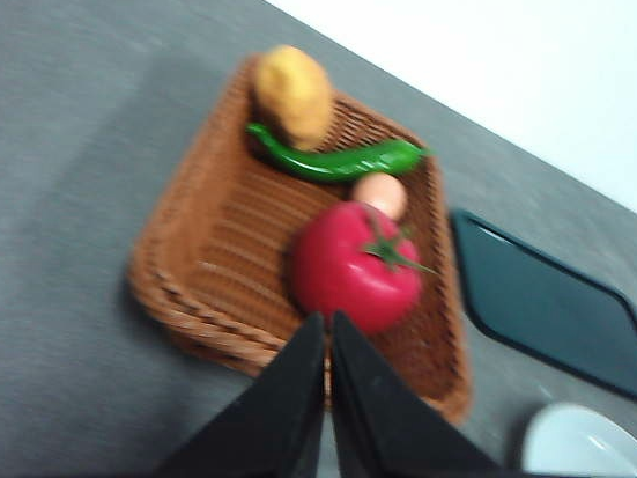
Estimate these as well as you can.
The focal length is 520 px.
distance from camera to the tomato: 30.0 cm
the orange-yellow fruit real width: 7.8 cm
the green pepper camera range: 43.8 cm
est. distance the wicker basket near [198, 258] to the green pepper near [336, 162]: 15.8 cm
